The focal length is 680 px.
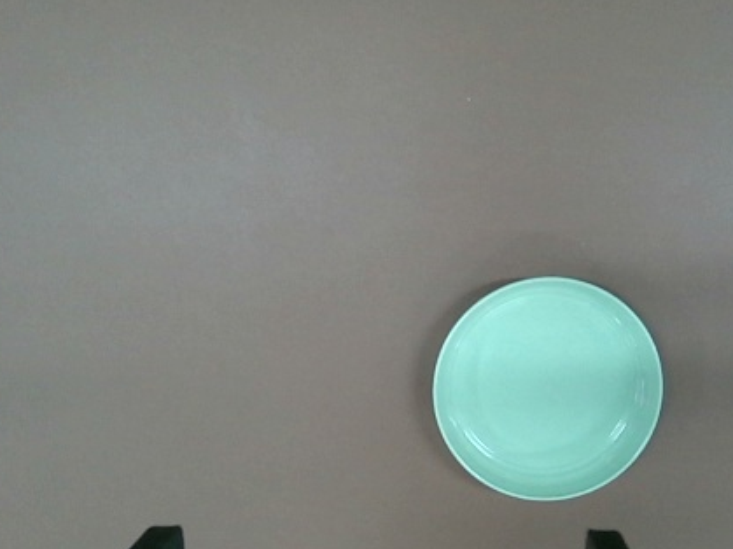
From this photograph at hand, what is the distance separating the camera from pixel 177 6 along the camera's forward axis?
60.1 centimetres

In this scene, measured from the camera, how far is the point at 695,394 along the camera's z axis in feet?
1.93

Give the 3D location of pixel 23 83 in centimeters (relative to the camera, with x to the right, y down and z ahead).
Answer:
(-29.3, -16.4, 61.8)

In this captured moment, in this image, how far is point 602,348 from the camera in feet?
1.93

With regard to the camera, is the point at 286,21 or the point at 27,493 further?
the point at 27,493

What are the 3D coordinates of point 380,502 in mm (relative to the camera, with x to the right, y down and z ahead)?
(13, 213, 622)

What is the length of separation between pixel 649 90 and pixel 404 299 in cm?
27.9

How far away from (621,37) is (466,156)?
166 millimetres

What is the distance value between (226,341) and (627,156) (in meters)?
0.39

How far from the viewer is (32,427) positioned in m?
0.64

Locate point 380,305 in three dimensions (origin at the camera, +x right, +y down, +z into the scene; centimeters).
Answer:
(1.3, 2.8, 60.7)

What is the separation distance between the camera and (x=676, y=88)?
570mm

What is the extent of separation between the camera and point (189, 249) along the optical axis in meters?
0.62

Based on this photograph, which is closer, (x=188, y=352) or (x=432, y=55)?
(x=432, y=55)

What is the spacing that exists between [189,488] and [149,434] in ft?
0.21

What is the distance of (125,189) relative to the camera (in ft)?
2.03

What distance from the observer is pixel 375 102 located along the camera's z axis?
593mm

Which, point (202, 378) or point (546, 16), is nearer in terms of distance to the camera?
point (546, 16)

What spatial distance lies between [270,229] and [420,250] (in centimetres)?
13.4

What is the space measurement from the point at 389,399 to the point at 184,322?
0.20m

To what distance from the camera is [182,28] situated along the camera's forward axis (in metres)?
0.60
